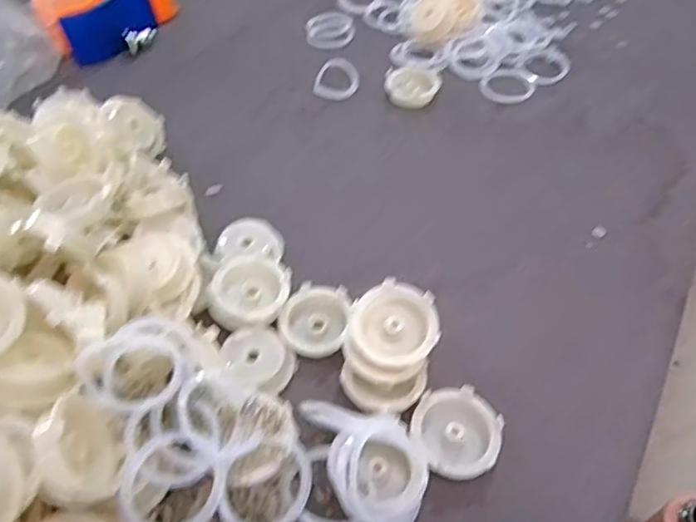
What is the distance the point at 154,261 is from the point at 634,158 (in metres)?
0.429

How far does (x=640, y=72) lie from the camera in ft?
1.972

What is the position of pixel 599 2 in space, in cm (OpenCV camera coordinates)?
(30.6, -31.6, 69.0)

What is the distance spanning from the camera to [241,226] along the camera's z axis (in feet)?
1.487

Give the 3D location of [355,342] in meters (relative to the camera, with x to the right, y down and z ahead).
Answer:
(0.005, 0.051, 0.355)

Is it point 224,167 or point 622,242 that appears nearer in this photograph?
point 622,242

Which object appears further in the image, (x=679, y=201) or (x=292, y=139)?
(x=292, y=139)

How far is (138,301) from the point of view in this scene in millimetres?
376

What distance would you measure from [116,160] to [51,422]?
0.235 m

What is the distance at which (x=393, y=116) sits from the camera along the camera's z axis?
58.7 cm

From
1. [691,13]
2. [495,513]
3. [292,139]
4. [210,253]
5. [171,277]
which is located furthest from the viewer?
[691,13]

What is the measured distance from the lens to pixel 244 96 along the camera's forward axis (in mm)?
641

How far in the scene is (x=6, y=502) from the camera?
0.260m

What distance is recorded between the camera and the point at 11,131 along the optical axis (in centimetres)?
47.3

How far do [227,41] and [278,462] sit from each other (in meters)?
0.527

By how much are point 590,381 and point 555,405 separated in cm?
3.7

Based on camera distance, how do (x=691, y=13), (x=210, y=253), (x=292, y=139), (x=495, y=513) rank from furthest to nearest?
(x=691, y=13) → (x=292, y=139) → (x=210, y=253) → (x=495, y=513)

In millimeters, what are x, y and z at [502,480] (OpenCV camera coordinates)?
(94, 133, 343)

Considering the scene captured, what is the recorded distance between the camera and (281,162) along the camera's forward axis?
0.632 metres

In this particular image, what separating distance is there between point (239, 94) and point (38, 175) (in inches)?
11.00

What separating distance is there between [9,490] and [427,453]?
0.718 feet

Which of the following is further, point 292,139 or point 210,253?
point 292,139

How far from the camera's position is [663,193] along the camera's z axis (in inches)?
19.36
